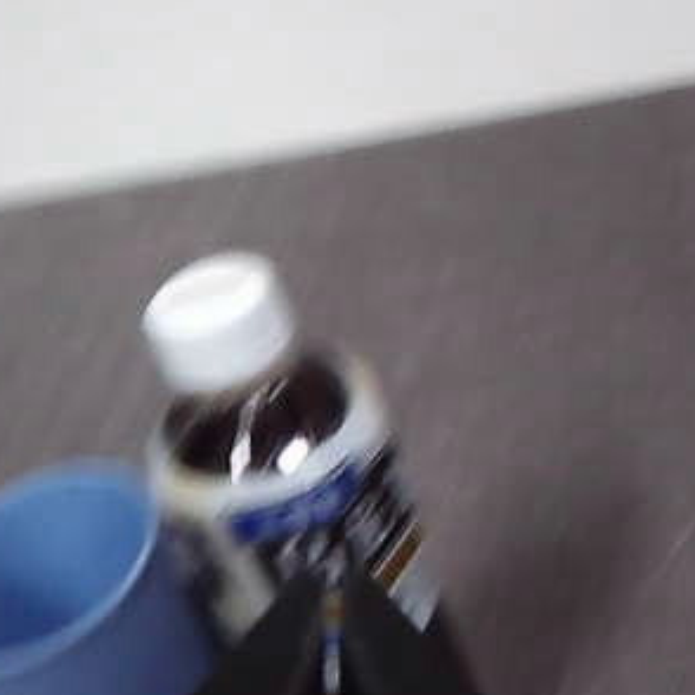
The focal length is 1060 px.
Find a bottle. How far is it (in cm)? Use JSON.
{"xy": [273, 452], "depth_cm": 24.3}
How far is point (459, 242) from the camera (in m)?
0.631
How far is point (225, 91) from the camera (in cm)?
77.0
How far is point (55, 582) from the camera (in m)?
0.385
